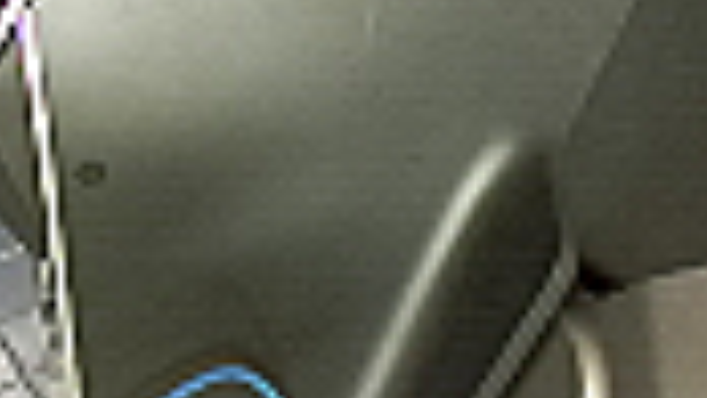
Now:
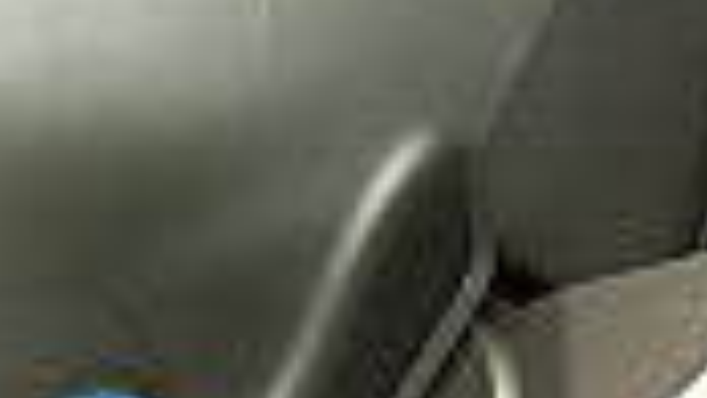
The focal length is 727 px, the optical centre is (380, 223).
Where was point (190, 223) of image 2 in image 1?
[303, 216]
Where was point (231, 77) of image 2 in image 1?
[342, 83]
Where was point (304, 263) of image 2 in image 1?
[401, 255]
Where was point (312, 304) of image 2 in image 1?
[408, 293]
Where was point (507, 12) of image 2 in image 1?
[587, 23]
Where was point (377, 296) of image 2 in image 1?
[468, 286]
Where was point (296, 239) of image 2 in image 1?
[394, 233]
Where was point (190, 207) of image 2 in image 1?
[303, 202]
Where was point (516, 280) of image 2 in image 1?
[584, 275]
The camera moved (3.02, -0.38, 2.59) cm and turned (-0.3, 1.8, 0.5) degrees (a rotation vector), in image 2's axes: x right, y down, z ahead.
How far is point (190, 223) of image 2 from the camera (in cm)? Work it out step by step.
Match in image 1: (303, 216)
Lens distortion: small
Corrected for the turn = (303, 216) rotated by (0.3, -1.8, -0.5) degrees = (280, 213)
Disparity in x = 280 − 190 = 90 px
Pixels from centre = 280 − 380 = -100 px
Depth = (focal length × move right − pixels from centre × move ahead) / disparity = (727 × 3.02 − (-100) × 2.59) / 90 = (2195.54 − (-259)) / 90 = 2454.54 / 90 = 27.3 cm
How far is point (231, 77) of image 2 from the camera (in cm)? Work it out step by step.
Match in image 1: (342, 83)
Lens distortion: small
Corrected for the turn = (342, 83) rotated by (0.3, -1.8, -0.5) degrees = (318, 79)
Disparity in x = 318 − 231 = 87 px
Pixels from centre = 318 − 380 = -62 px
Depth = (focal length × move right − pixels from centre × move ahead) / disparity = (727 × 3.02 − (-62) × 2.59) / 87 = (2195.54 − (-160.58)) / 87 = 2356.12 / 87 = 27.1 cm
